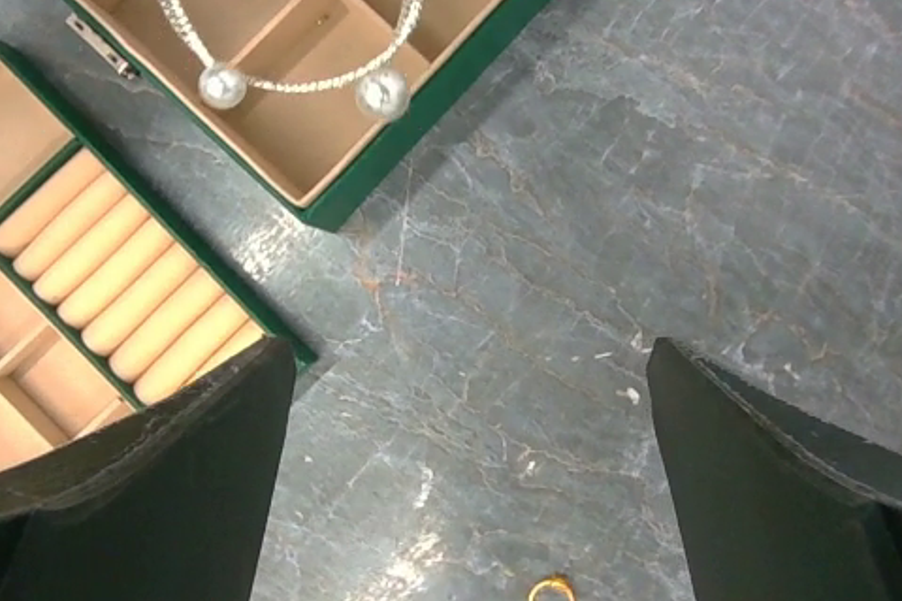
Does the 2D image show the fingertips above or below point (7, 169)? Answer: below
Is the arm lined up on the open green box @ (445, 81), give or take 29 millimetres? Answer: no
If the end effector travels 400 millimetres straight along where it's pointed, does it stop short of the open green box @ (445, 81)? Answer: no
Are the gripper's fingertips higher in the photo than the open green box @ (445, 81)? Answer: no
